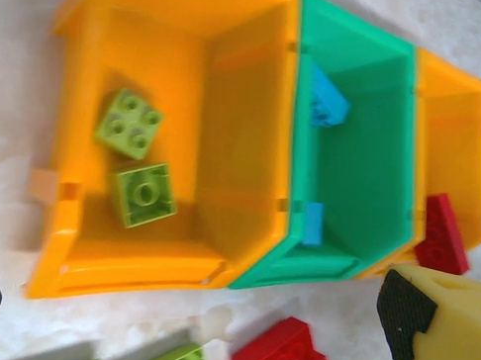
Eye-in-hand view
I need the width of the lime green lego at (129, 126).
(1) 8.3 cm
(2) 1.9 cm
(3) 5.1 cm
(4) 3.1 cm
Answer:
(4)
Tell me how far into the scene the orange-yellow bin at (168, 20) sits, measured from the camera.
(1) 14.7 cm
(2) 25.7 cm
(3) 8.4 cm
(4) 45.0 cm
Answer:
(2)
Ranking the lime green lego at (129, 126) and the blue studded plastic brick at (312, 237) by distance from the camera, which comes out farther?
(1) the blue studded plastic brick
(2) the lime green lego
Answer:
(1)
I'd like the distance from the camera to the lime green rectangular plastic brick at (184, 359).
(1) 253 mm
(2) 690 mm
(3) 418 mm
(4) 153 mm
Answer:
(1)
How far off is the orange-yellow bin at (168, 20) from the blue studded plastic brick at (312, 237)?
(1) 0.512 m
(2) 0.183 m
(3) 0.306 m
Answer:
(2)
